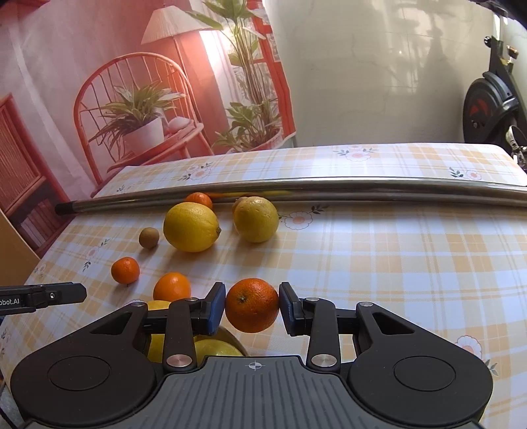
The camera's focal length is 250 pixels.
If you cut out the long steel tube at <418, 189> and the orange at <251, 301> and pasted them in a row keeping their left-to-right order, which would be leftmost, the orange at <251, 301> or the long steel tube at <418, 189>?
the orange
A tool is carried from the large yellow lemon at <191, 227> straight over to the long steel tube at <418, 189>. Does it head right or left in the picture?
right
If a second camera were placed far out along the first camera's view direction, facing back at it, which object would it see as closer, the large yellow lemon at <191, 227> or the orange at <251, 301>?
the large yellow lemon
